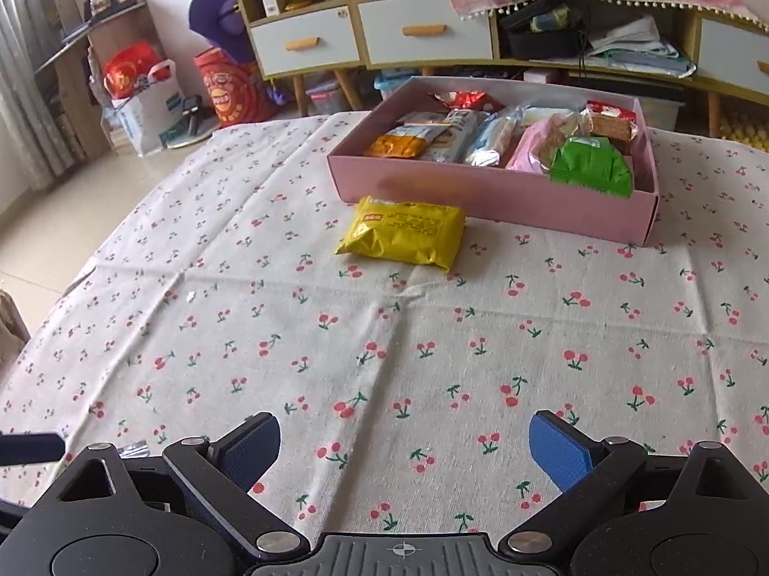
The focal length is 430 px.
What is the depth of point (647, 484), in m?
0.076
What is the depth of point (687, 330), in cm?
22.1
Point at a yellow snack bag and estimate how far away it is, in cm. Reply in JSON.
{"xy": [404, 233], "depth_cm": 28.2}
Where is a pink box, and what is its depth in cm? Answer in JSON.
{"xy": [478, 191], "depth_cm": 29.7}
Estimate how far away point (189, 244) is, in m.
0.366
